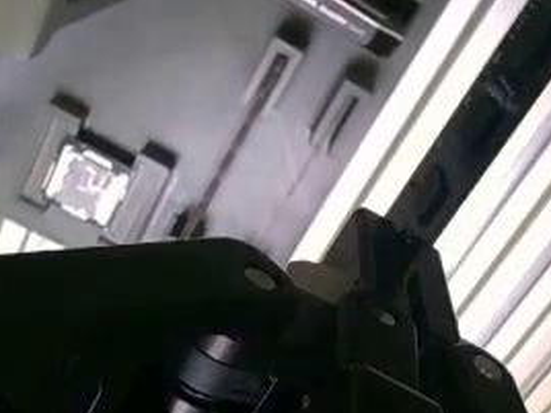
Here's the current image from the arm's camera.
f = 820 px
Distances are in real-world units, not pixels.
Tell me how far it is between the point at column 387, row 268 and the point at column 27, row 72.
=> 305 mm
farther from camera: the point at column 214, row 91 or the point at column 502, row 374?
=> the point at column 214, row 91
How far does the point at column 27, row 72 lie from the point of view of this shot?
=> 403 mm
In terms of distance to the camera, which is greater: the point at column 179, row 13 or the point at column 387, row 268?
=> the point at column 179, row 13
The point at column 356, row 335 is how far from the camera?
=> 111 mm
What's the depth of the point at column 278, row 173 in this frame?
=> 405 mm
